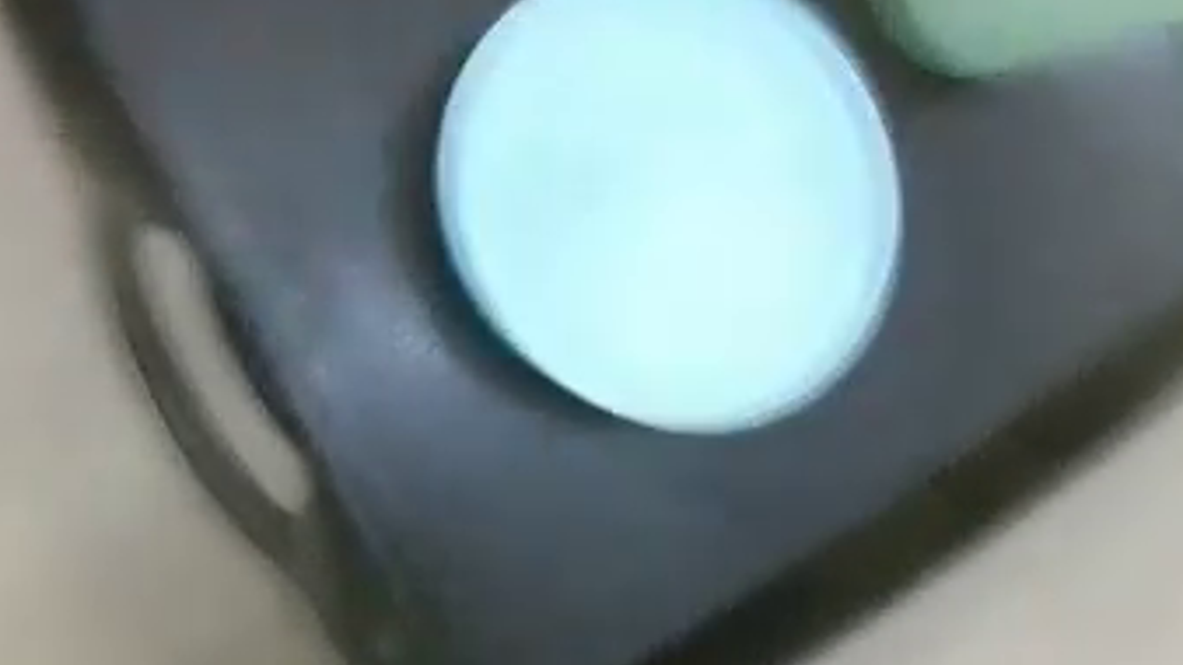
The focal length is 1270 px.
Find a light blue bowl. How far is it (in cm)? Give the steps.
Pixel: (666, 166)
Edges: (493, 26), (860, 356)
Size in pixels = √((860 − 493)² + (356 − 26)²) = 494 px
Real size ≈ 12.3 cm
Distance = focal length × real size / size in pixels = 1270 × 12.3 / 494 = 31.6 cm
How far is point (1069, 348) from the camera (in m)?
0.391
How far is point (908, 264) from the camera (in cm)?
37.8
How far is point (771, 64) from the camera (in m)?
0.311
